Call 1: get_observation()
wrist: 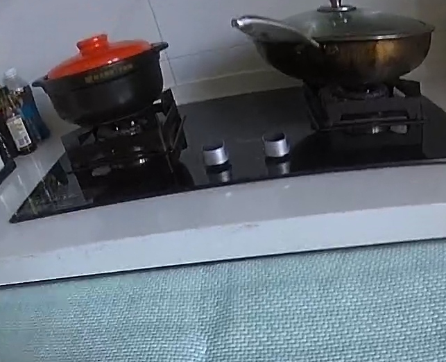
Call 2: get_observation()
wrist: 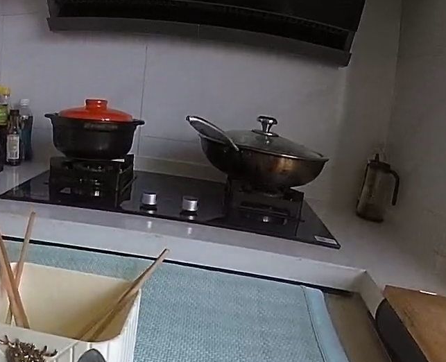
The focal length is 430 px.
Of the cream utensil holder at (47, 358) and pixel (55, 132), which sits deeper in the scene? Pixel (55, 132)
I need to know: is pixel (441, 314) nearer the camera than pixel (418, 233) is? Yes
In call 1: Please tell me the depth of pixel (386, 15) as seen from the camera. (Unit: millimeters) 648 millimeters
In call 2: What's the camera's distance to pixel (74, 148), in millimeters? 1001 millimeters
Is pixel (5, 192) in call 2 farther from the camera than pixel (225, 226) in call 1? Yes
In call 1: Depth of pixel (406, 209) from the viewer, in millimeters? 471 millimeters
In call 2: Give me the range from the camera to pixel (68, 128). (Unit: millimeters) 981 millimeters
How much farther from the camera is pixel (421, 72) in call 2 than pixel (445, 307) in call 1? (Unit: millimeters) 709 millimeters
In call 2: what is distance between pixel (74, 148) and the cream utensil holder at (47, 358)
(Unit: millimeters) 758 millimeters
